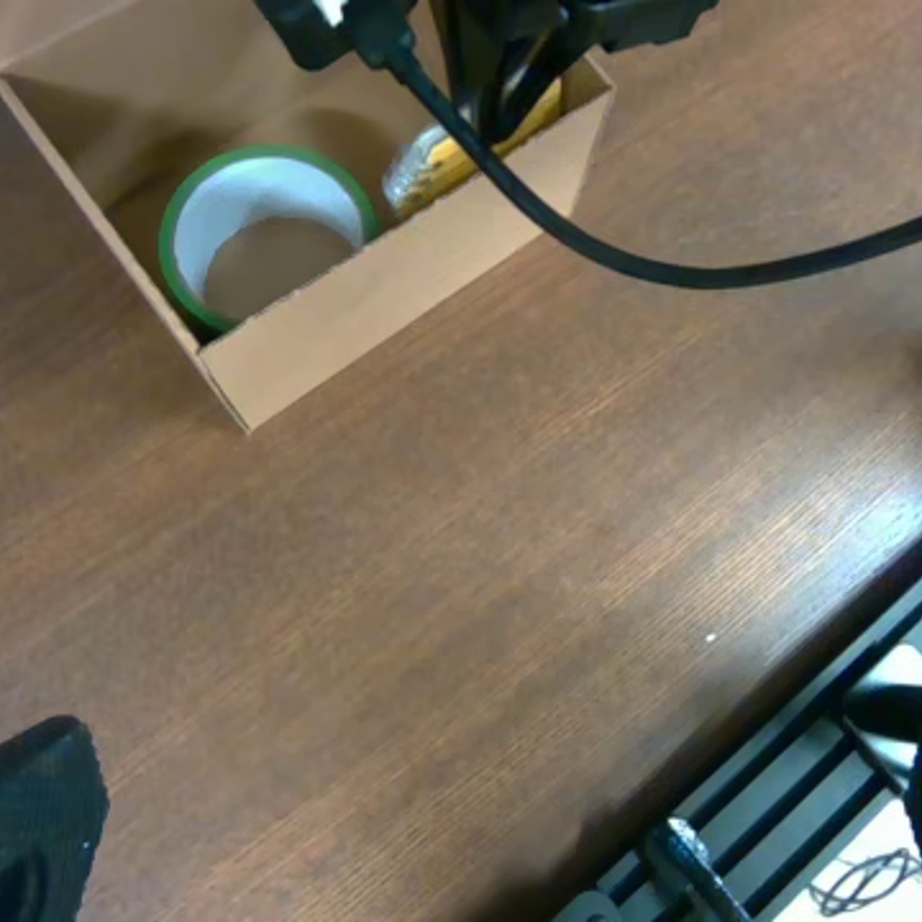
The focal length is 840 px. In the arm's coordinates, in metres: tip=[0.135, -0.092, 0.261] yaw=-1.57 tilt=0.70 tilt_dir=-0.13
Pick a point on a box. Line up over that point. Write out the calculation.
Box: at (147, 85)
Going straight down, the gripper lands at: (443, 688)
Gap right in the image ≈ -0.135 m
Gap up in the image ≈ 0.249 m
Image right, in the arm's axes = (cos(yaw), sin(yaw)) = (cos(-1.57), sin(-1.57)) = (0.001, -1.000)
Image up, in the arm's axes = (-sin(yaw), cos(yaw)) = (1.000, 0.001)
Move = gap right * image right + gap up * image up = -0.135 * (0.001, -1.000) + 0.249 * (1.000, 0.001) = (0.249, 0.135) m
Target = tip + move = (0.135, -0.092) + (0.249, 0.135) = (0.384, 0.043) m
Distance to move = sqrt(0.249^2 + 0.135^2) = 0.283 m
Lined up already (within 0.02 m)? 0.283 >= 0.02, so no
